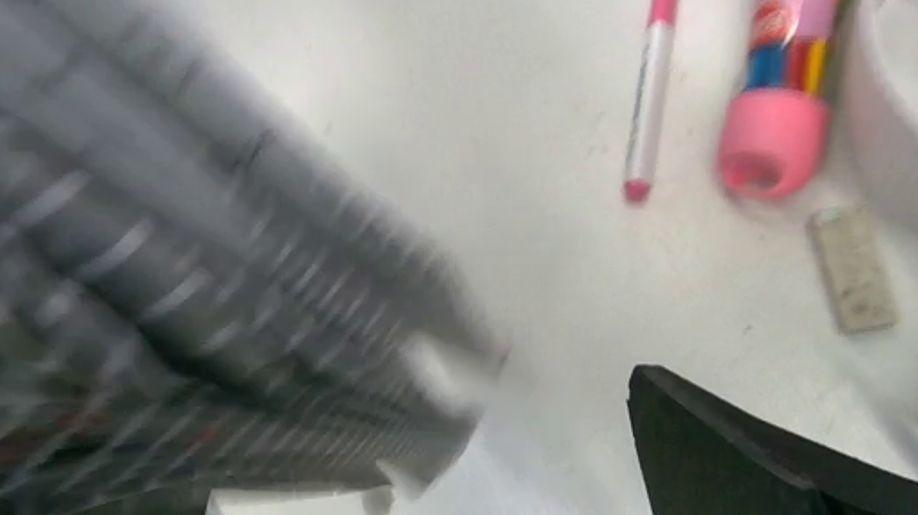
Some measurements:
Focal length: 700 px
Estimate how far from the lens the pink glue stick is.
Around 30.2 centimetres.

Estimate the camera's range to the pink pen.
Its depth is about 35.5 centimetres.

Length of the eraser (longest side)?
I'd put the eraser at 5.6 centimetres.

